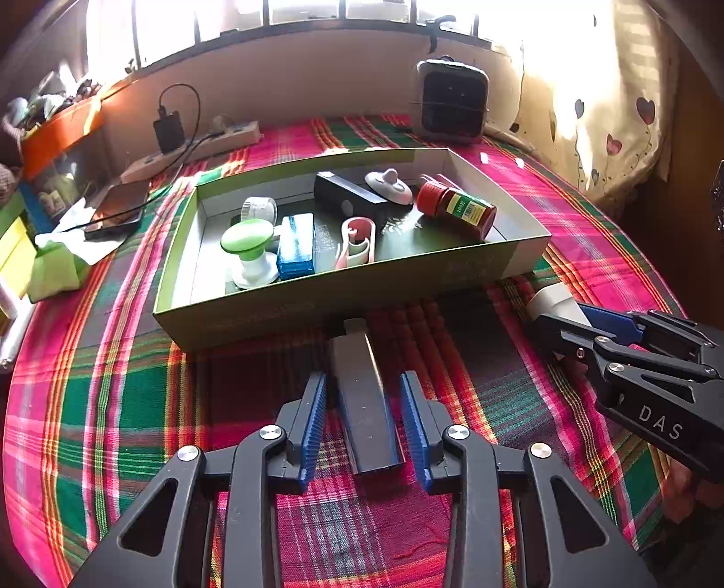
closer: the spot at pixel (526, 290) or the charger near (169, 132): spot at pixel (526, 290)
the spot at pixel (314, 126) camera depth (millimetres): 408
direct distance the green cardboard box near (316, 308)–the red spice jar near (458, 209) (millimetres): 121
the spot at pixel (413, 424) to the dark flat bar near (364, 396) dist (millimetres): 32
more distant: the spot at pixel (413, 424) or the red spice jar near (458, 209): red spice jar near (458, 209)
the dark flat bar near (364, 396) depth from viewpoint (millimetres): 115
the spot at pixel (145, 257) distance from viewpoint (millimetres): 190
